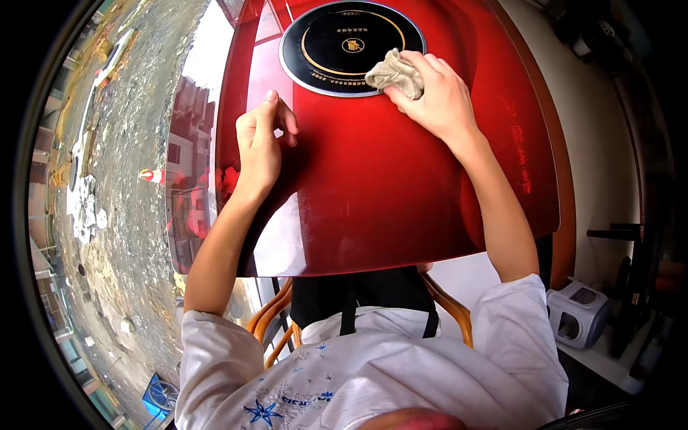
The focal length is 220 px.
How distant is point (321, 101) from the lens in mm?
362

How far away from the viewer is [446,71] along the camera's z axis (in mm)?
236

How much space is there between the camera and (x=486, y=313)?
0.26 metres

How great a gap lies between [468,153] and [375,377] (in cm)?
29.1

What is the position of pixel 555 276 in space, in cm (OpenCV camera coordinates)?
(130.8, 46.4, 95.5)

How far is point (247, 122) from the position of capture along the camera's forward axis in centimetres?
21.1

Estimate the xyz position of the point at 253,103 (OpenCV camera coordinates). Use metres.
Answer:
(-1.110, -1.094, 1.995)

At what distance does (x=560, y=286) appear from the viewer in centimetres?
91.0

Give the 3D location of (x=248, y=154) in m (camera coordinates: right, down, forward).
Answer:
(-0.121, -0.058, 0.222)

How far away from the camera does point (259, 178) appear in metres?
0.23

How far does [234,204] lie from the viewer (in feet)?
0.80

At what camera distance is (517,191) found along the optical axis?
317 mm

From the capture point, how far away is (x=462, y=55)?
0.33 m
